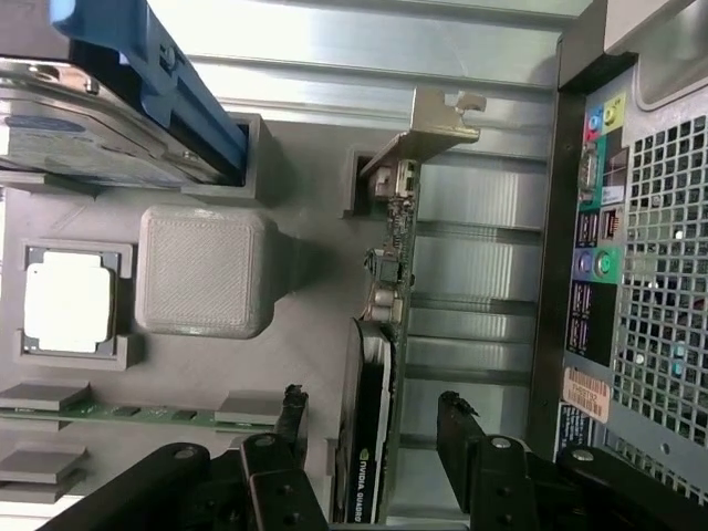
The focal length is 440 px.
From the lens, the gpu at (x=382, y=355) is about 160 mm away.
From the lens, the spot at (x=621, y=322) is about 184 mm away.
From the lens, the spot at (x=304, y=248) is about 234 mm away.
From the lens, the spot at (x=56, y=487) is about 214 mm away.
From the lens, the spot at (x=318, y=122) is about 238 mm away.
From the lens, the spot at (x=200, y=304) is about 93 mm away.
The distance from the spot at (x=56, y=487) to the gpu at (x=382, y=355) is 183 mm.
